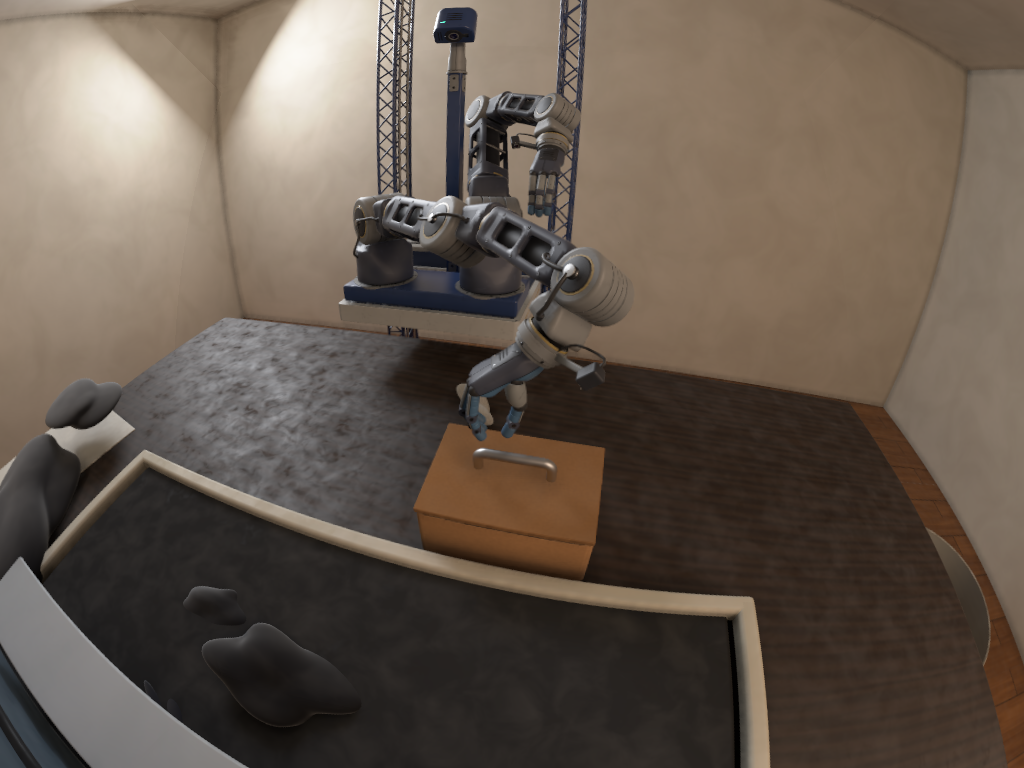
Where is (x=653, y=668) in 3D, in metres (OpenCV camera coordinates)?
(0.172, 0.346, 0.424)

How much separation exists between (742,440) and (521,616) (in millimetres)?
629

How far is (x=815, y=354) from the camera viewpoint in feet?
7.547

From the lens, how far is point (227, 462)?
0.712 metres

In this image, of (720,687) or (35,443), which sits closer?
(720,687)

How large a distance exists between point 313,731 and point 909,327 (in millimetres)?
3437

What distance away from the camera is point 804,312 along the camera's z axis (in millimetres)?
2191

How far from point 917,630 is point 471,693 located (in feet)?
2.374

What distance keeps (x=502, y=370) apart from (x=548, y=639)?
335 millimetres

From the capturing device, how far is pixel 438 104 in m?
2.041

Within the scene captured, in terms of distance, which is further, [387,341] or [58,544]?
[387,341]

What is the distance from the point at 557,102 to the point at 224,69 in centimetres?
307.2

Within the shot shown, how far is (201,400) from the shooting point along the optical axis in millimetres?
878

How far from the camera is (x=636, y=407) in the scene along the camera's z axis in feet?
3.081

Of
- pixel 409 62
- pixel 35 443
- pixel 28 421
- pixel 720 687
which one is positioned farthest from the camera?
pixel 28 421

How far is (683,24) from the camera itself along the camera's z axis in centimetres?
154.5

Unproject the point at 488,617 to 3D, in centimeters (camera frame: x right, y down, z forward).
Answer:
(-3.0, 29.5, 48.9)

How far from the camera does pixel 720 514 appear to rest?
26.25 inches

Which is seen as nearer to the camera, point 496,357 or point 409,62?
point 496,357

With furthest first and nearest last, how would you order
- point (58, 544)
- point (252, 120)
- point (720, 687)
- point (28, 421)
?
point (252, 120)
point (28, 421)
point (58, 544)
point (720, 687)

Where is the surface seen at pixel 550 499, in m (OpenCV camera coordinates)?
(0.051, 0.153, 0.554)

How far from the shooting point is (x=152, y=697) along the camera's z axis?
0.297 meters

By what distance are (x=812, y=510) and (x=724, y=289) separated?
1904 mm
